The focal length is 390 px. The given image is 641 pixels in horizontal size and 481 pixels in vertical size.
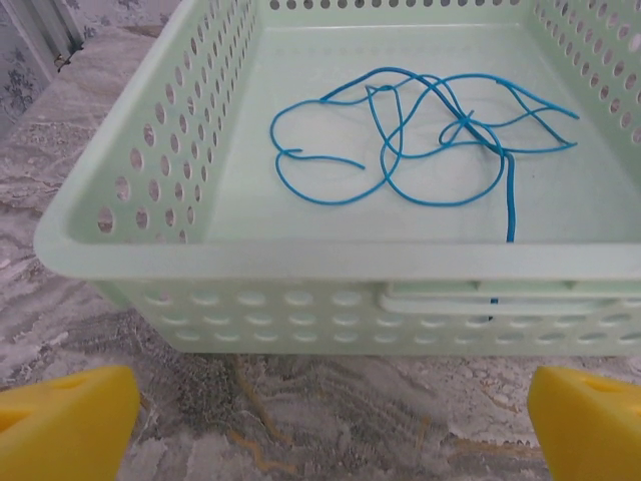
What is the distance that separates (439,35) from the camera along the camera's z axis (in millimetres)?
335

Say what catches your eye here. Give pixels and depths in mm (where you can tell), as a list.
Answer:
- blue cable (402,126)
- light green basket (150,150): 151 mm

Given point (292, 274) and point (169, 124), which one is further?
point (169, 124)

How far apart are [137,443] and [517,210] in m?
0.20

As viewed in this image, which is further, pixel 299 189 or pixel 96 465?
pixel 299 189

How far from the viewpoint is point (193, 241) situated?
0.614 ft

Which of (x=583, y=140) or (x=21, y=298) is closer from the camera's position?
(x=21, y=298)

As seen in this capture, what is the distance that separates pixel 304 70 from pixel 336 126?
7.8 centimetres

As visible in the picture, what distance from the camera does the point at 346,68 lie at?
307 mm

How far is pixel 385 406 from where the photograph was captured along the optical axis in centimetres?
15.1

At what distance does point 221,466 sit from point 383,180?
15.9 centimetres

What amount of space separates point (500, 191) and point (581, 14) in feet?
0.52

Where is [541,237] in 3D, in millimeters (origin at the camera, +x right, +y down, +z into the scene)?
(108, -2, 196)

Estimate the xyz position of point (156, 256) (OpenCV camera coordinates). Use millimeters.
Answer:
(-41, 4, 96)

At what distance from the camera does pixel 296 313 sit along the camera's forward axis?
4.84 inches

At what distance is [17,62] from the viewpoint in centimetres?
37.0

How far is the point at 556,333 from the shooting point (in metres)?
0.13

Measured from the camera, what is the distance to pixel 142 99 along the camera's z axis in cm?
14.7
